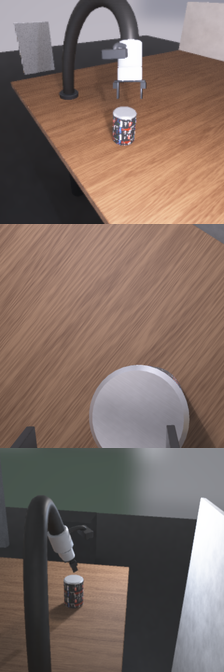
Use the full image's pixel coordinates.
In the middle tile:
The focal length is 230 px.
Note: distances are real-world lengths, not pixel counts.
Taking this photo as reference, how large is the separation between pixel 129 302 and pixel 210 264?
0.11 meters

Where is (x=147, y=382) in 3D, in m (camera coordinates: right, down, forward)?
(0.026, 0.034, 0.167)

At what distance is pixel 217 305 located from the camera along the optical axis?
0.27 meters

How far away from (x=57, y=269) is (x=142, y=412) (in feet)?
0.78

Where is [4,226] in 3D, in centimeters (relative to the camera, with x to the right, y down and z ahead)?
(-15.1, -15.6, 35.8)

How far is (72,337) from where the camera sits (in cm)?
30.8

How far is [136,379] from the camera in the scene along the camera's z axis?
17.0 centimetres

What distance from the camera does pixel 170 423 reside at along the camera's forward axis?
15.9cm

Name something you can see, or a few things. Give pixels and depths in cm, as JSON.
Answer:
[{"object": "can", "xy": [138, 408], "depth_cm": 16.6}]

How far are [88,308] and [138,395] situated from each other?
0.549 ft

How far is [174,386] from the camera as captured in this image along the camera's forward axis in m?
0.16

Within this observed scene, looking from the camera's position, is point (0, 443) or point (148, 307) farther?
point (0, 443)

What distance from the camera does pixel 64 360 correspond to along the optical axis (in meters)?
0.31

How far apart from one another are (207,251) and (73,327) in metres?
0.19

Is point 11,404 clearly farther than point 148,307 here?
Yes

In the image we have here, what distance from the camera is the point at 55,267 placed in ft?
1.08

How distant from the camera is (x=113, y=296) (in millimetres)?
301
